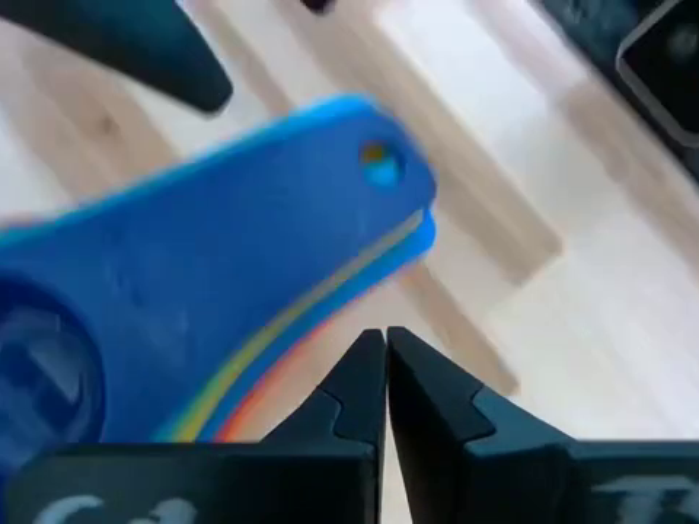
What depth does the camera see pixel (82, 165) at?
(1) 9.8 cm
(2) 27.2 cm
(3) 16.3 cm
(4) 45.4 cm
3
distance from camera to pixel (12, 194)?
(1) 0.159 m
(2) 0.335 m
1
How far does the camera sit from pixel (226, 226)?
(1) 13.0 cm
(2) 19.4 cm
1
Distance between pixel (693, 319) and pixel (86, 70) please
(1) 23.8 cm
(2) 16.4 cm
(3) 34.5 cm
1
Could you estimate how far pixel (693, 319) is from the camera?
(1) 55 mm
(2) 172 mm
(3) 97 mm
2
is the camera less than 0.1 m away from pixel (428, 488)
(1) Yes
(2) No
1
